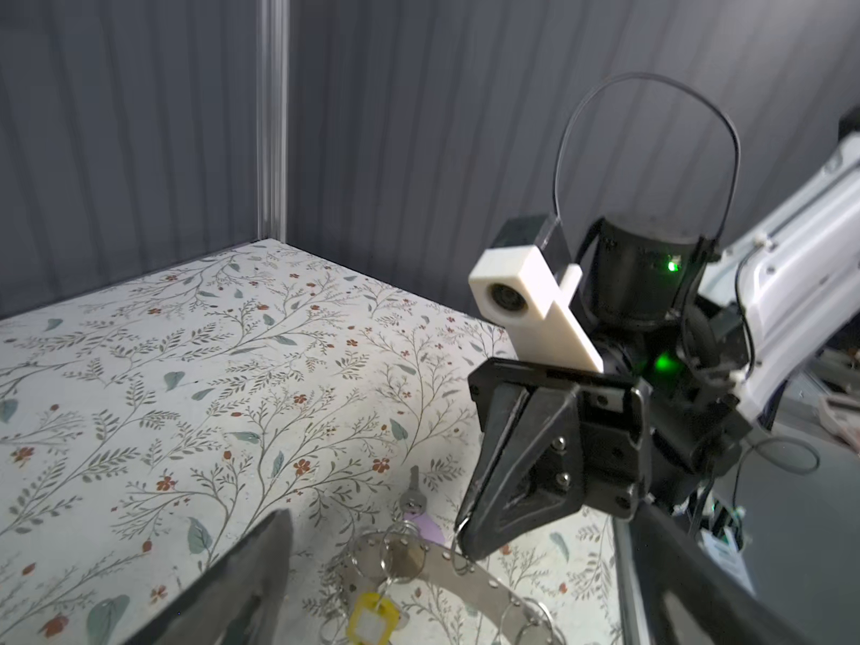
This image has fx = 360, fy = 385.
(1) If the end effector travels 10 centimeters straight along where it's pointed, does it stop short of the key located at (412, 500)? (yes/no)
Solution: Yes.
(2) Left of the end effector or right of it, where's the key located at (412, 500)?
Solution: Left.
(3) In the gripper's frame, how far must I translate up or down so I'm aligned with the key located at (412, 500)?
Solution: Down by 21.3 centimeters.
